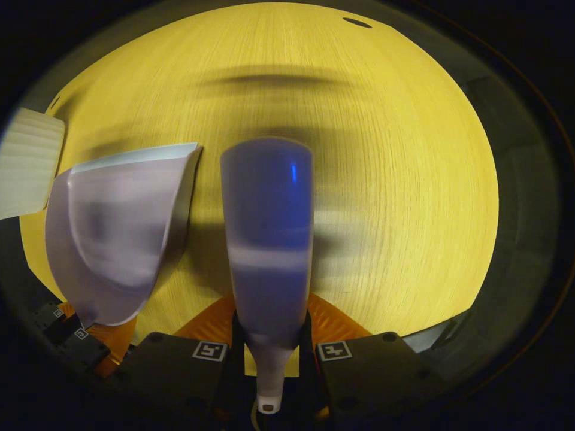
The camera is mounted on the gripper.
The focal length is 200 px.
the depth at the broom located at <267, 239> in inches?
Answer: roughly 3 in
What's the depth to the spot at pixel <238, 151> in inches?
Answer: roughly 3 in
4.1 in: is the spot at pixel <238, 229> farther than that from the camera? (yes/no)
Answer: no
